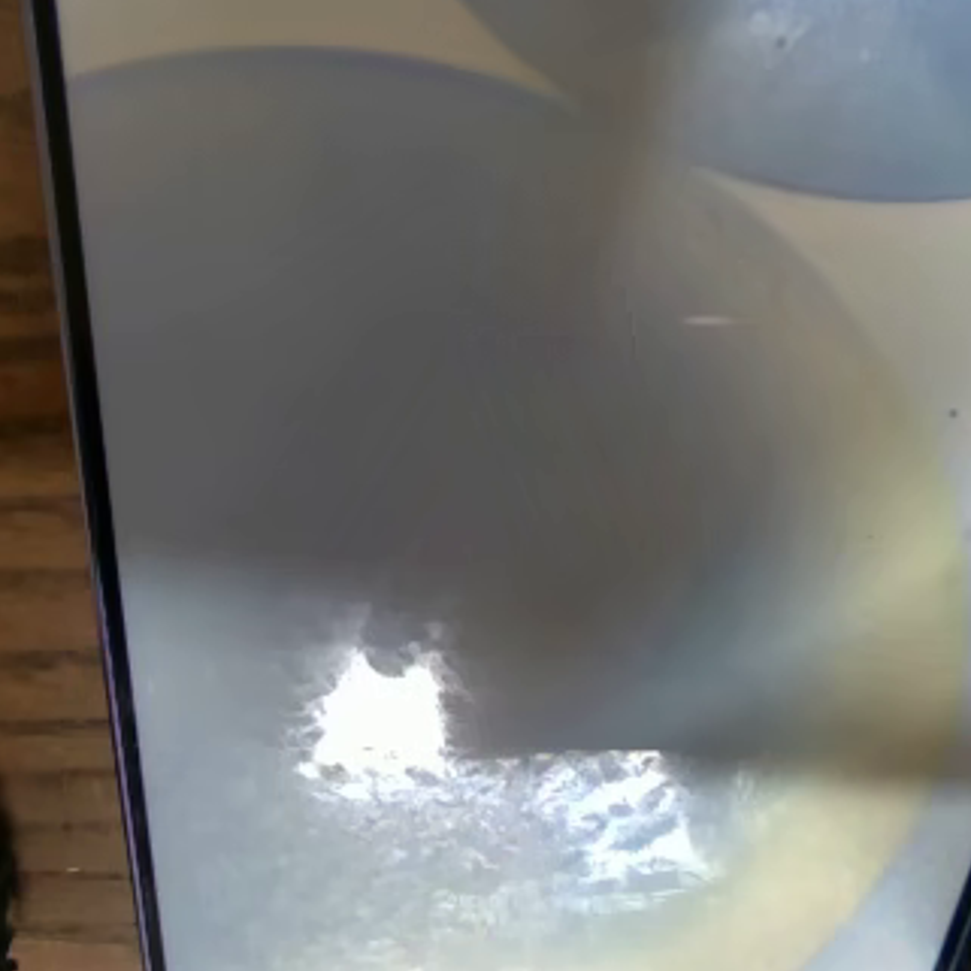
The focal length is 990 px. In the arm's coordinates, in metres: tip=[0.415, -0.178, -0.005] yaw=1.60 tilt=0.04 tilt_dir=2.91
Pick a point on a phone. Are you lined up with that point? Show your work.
Phone: at (633, 300)
Going straight down, the gripper lands at: (440, 866)
Offset right in the image ≈ 0.013 m
Offset up in the image ≈ 0.057 m
Image right, in the arm's axes = (cos(yaw), sin(yaw)) = (cos(1.60), sin(1.60)) = (-0.029, 1.000)
Image up, in the arm's axes = (-sin(yaw), cos(yaw)) = (-1.000, -0.029)
Move = offset right * image right + offset up * image up = 0.013 * (-0.029, 1.000) + 0.057 * (-1.000, -0.029) = (-0.057, 0.011) m
Target = tip + move = (0.415, -0.178) + (-0.057, 0.011) = (0.358, -0.167) m
Length of the move = sqrt((-0.057)^2 + 0.011^2) = 0.058 m
Lined up (within 0.02 m)? 0.058 >= 0.02, so no
